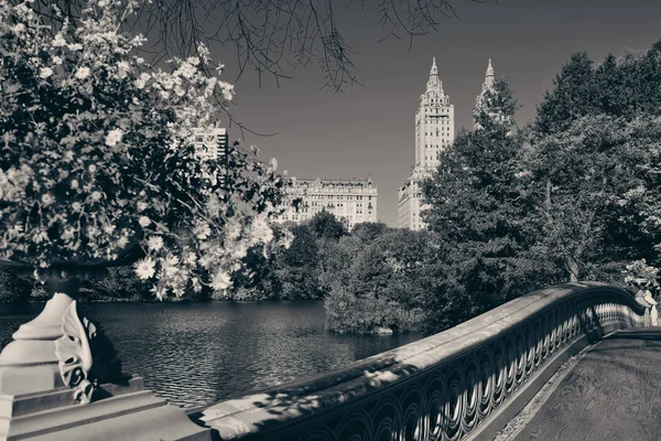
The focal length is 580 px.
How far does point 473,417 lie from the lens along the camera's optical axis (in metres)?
4.38

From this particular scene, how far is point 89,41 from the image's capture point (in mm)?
2039

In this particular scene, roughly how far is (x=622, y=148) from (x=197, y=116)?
98.4 ft

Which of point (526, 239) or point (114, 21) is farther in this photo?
point (526, 239)

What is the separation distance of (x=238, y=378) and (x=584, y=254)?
18.3 meters

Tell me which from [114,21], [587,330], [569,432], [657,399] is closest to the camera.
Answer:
[114,21]

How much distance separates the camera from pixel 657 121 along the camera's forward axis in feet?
104

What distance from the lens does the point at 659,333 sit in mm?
11062

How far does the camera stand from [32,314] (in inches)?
2007

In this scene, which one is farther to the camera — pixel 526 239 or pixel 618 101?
pixel 618 101

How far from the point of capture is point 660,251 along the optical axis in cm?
3028

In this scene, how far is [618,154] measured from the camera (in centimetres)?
2825

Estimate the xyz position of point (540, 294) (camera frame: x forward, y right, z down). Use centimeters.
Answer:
(690, 248, 88)

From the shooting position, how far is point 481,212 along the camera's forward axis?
31375 mm

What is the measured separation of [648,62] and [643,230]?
18.8 m

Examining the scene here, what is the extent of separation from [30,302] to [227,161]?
7270 cm

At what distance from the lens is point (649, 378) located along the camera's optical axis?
662cm

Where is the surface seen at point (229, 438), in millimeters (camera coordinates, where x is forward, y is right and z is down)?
(1989, -343, 741)

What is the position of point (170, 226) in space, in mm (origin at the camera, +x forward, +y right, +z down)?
(2051, -562, 21)

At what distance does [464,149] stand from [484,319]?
1160 inches

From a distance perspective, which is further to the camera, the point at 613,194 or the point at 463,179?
the point at 463,179

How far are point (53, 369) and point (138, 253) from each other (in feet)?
1.63

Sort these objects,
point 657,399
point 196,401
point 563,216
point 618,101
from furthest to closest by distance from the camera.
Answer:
point 618,101, point 563,216, point 196,401, point 657,399
